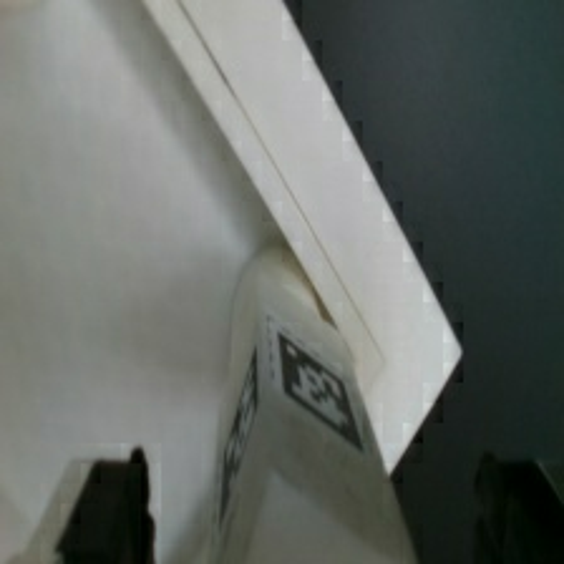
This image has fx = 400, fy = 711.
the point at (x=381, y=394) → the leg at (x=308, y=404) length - 6.7 cm.
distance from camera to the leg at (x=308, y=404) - 7.7 cm.
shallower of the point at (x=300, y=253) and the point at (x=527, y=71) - The point at (x=300, y=253).
